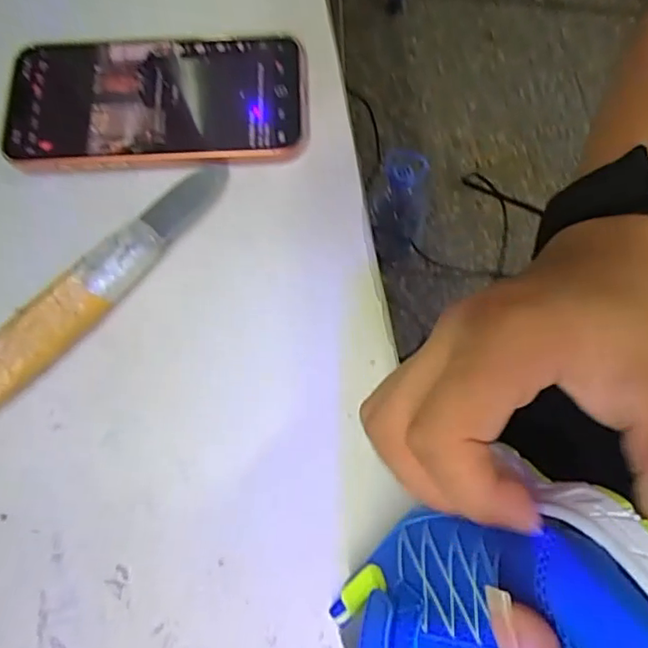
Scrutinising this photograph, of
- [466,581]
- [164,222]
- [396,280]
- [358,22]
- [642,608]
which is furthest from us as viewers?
[358,22]

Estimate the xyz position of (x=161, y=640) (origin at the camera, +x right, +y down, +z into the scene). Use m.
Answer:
(-0.071, 0.139, 0.256)

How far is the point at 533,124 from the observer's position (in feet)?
3.726

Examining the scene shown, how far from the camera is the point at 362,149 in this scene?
117.9 cm

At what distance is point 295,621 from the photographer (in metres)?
0.253

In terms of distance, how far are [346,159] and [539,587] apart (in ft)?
0.748

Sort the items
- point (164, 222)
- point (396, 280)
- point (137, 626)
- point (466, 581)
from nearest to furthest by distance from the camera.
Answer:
point (466, 581)
point (137, 626)
point (164, 222)
point (396, 280)

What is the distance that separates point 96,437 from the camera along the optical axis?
0.909 ft

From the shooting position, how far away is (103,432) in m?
0.277

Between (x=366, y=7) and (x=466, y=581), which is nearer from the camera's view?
(x=466, y=581)

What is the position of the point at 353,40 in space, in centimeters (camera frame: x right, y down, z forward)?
(6.4, -61.3, 118.8)

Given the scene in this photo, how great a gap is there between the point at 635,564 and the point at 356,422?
0.146m

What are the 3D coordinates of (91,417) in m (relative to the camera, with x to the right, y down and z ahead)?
(-0.113, 0.045, 0.278)

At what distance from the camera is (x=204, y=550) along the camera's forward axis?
0.263 m

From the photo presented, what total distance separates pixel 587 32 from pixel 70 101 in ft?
3.918

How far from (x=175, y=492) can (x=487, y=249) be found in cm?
89.4

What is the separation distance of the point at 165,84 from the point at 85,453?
7.93 inches

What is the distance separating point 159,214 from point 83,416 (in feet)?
0.354

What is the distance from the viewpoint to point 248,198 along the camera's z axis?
299mm

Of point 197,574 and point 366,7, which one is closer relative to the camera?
point 197,574

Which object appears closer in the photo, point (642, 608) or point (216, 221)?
point (642, 608)

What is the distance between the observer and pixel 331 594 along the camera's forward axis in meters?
0.254

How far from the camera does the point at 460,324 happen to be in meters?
0.178
